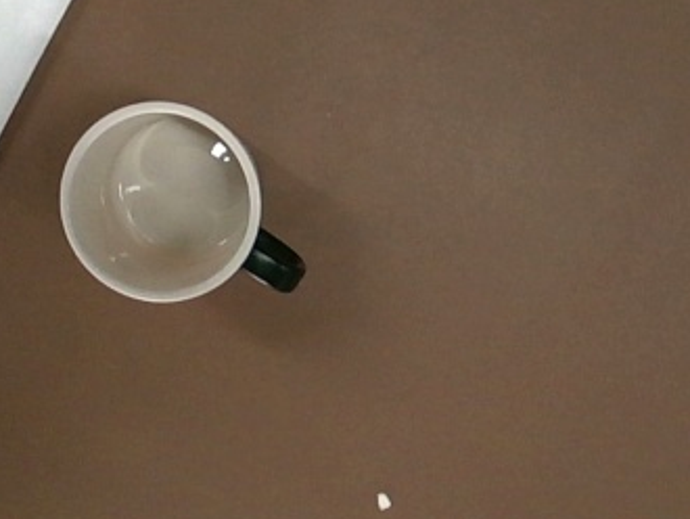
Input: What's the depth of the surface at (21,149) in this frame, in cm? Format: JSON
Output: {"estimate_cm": 45.1}
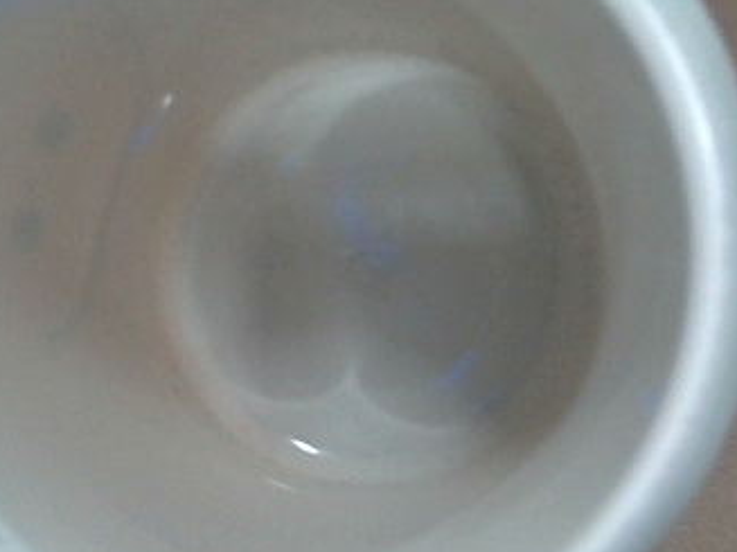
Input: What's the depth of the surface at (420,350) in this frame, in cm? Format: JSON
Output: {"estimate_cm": 17.2}
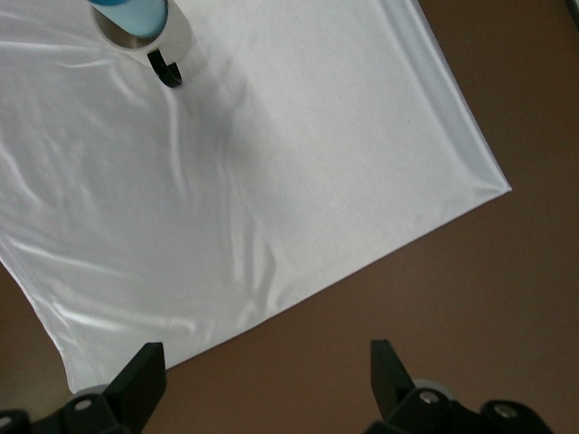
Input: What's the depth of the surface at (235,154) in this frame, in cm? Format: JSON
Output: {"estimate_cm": 49.2}
